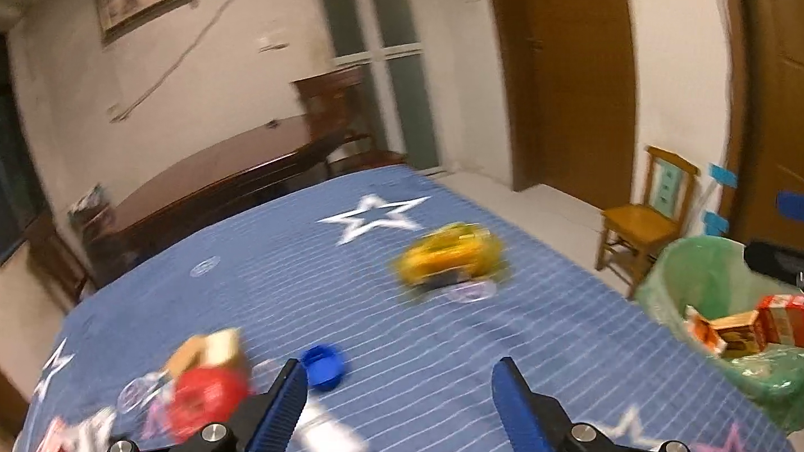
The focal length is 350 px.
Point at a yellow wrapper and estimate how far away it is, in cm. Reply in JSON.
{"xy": [448, 251], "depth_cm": 32.6}
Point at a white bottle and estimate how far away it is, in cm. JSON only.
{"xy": [333, 445], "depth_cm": 20.0}
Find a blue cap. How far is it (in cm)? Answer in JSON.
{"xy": [323, 366], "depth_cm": 27.2}
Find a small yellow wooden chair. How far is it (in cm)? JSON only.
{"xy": [648, 223], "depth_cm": 106.9}
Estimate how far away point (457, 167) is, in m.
2.552
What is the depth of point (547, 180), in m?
2.048
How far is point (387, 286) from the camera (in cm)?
35.2
